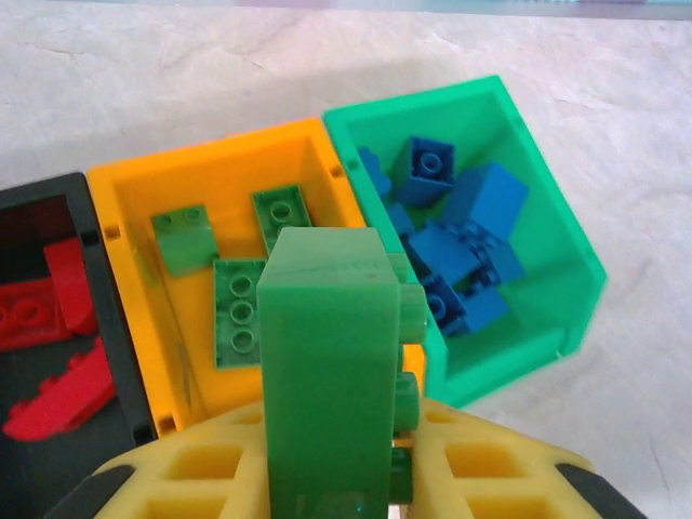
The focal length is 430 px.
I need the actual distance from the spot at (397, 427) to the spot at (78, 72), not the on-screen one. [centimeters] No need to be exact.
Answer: I'd say 33 cm.
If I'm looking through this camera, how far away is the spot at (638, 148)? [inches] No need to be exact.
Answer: The spot at (638, 148) sits about 15 in away.
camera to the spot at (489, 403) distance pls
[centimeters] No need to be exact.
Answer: About 29 cm from the camera.
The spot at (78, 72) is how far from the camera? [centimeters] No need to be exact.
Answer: Approximately 29 cm.
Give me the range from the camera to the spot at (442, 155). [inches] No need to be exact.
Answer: Maybe 11 in.
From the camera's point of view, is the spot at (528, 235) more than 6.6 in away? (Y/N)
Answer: Y
